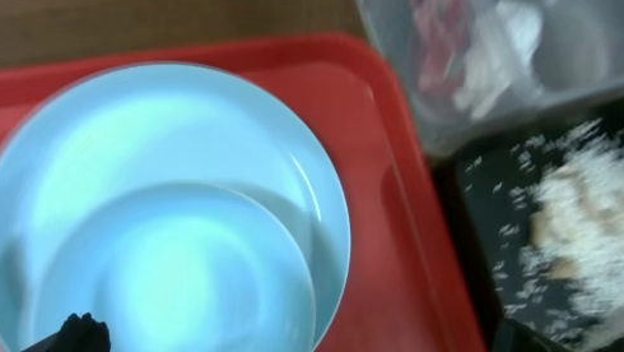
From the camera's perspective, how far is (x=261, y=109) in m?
0.24

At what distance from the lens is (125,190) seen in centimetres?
21.8

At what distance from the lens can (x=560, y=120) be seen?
342 millimetres

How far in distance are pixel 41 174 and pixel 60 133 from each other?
0.073ft

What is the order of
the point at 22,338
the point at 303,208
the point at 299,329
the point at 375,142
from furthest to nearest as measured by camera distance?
the point at 375,142 > the point at 303,208 > the point at 299,329 > the point at 22,338

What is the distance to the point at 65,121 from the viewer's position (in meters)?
0.20

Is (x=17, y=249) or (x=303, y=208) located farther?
(x=303, y=208)

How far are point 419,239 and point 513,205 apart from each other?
0.286 feet

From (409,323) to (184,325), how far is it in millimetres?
139

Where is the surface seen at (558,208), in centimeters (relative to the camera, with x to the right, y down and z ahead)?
(18.9, 2.5, 32.0)

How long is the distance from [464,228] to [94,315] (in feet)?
0.70

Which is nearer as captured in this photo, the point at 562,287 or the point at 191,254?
the point at 191,254

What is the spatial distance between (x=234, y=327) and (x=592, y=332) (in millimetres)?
271

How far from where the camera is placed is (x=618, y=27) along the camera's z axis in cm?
39.1

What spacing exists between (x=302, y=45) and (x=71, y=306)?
0.20 m

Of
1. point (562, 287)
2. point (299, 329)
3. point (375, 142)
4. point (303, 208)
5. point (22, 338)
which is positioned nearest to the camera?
point (22, 338)

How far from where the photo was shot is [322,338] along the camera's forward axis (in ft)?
0.79

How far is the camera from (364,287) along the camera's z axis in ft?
0.84

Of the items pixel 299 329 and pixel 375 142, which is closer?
pixel 299 329

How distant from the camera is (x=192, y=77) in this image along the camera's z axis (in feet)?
0.75

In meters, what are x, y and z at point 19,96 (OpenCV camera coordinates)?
(-0.152, -0.041, 0.210)

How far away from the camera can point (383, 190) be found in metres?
0.28

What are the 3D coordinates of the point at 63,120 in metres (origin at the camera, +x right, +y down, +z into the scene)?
(-0.124, -0.028, 0.202)
